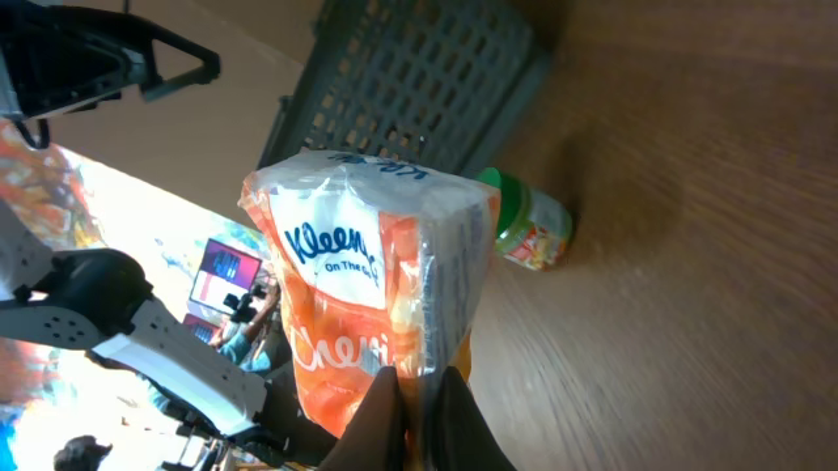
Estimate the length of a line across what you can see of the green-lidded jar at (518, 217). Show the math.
Actual span ≈ 6.1 cm
Edge pixels: (500, 253), (534, 189)
Span in the image = √((534 - 500)² + (253 - 189)²) = 72 px
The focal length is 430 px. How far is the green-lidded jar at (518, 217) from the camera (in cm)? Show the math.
Distance = focal length × actual span / span in the image = 430 × 6.1 / 72 = 36.4 cm
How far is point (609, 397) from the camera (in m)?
0.270
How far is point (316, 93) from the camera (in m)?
0.506
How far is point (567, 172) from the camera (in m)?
0.420
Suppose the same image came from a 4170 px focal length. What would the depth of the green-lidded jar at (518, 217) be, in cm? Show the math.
Distance = focal length × actual span / span in the image = 4170 × 6.1 / 72 = 353.3 cm
